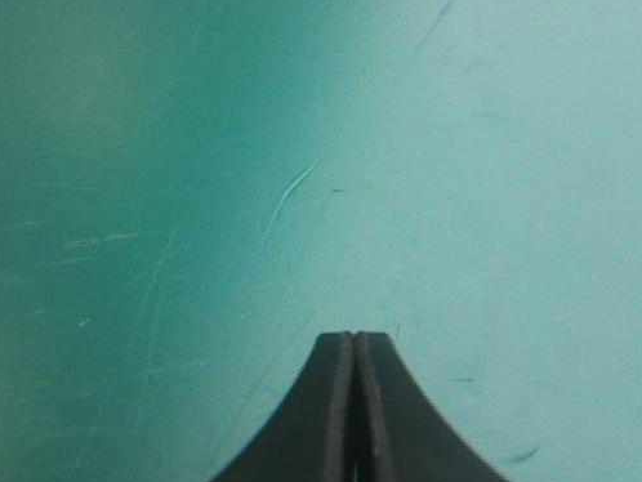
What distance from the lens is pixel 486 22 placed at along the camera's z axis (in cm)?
22.7

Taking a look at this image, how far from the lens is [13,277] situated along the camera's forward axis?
0.20m

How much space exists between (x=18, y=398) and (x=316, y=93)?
13.0 centimetres

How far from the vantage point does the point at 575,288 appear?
7.43 inches

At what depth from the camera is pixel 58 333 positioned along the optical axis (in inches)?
7.47

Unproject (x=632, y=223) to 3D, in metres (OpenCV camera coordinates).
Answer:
(0.097, -0.005, 0.196)

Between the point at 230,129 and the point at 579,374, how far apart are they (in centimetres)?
13.2

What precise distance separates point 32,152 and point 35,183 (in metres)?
0.01

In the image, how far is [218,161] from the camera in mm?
209

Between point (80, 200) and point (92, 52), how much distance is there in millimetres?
58

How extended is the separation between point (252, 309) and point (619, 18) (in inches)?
6.57

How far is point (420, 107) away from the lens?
214mm

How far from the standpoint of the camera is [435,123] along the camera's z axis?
211 mm

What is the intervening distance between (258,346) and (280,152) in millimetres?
64

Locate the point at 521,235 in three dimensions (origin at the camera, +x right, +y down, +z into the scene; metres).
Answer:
(0.062, -0.002, 0.196)

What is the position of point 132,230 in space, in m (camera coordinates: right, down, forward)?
(-0.059, -0.004, 0.201)

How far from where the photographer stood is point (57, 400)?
0.18m

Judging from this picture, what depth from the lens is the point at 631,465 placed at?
0.557 ft
